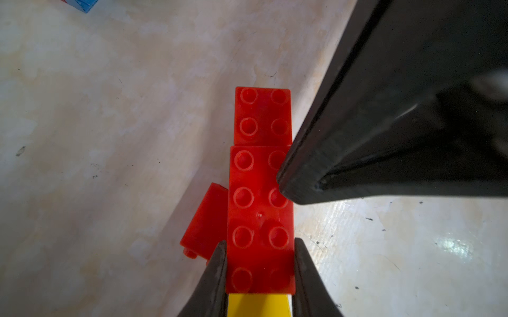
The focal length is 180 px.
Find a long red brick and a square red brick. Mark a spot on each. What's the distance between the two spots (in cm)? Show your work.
Long red brick: pixel (258, 209), depth ≈ 8.4 cm
Square red brick: pixel (262, 115), depth ≈ 9.8 cm
Gap across the image ≈ 4.4 cm
Depth gap = 9.8 − 8.4 = 1.4 cm
Total distance = √(gap across the image² + depth gap²) = √(4.4² + 1.4²) = 4.6 cm
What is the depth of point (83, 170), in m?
0.137
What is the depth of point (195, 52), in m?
0.166
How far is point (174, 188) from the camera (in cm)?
14.1
